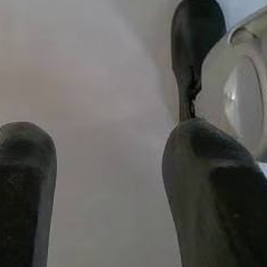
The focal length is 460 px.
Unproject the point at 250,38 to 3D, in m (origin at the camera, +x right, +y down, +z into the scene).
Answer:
(0.069, -0.057, 0.280)

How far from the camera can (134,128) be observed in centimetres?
62.9

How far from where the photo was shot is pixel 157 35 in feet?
1.957

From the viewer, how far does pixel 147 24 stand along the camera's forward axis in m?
0.591

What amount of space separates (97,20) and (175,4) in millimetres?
101

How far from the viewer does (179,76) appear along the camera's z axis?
0.602 metres

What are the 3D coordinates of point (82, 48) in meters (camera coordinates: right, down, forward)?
(-0.069, -0.113, 0.593)

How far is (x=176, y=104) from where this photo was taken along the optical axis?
2.050 feet

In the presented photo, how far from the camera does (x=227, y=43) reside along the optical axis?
31.3cm

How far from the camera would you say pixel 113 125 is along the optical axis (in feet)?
2.051

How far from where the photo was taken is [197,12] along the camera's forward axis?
1.887ft

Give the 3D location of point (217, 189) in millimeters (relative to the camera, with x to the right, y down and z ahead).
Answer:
(13, 9, 75)

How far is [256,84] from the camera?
0.276 metres

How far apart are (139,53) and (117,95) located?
0.208 ft
